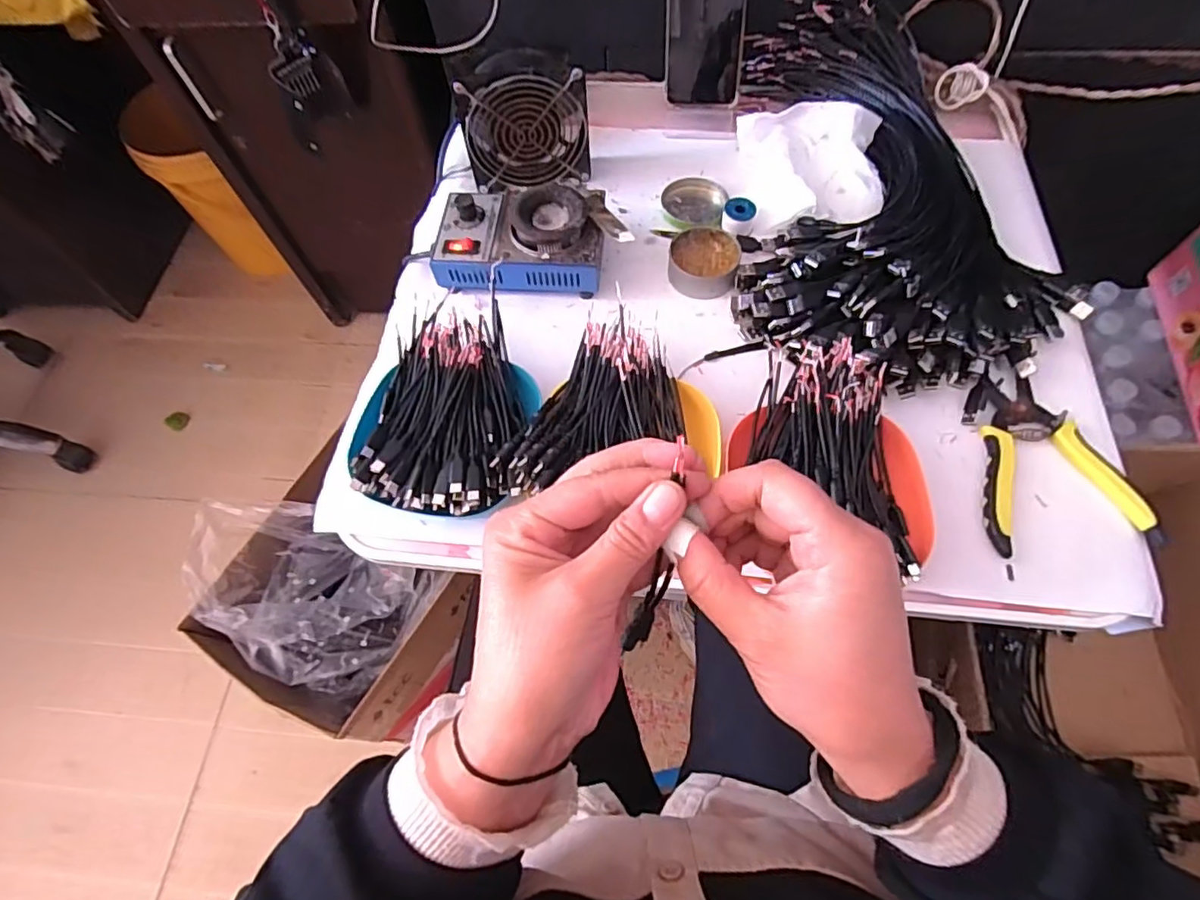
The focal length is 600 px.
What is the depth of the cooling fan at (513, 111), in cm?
57.9
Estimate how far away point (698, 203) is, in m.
0.595
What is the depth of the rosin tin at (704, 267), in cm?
54.9
